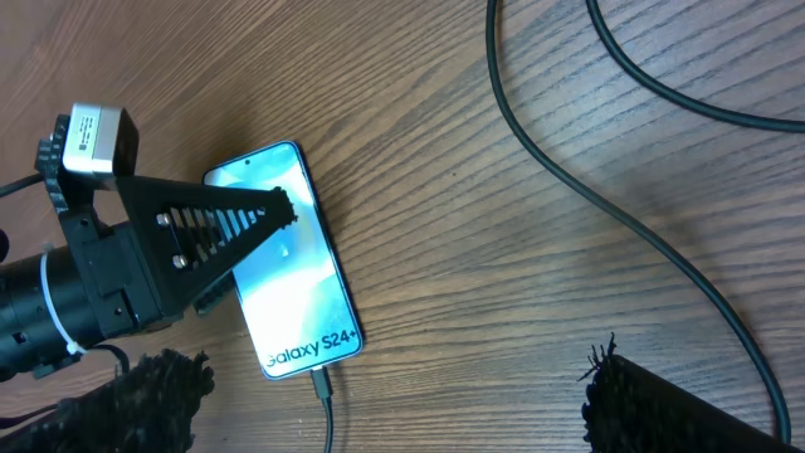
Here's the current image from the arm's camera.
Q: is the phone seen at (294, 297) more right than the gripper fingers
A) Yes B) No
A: B
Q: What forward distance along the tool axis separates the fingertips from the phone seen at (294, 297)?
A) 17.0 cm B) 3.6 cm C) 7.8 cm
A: A
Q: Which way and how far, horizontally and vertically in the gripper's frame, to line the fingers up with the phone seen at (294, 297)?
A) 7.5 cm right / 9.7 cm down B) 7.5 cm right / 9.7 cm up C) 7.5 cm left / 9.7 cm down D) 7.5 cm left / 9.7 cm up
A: C
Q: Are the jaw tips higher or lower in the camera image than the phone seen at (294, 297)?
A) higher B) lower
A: B
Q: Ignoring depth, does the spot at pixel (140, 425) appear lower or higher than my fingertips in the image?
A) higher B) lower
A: B
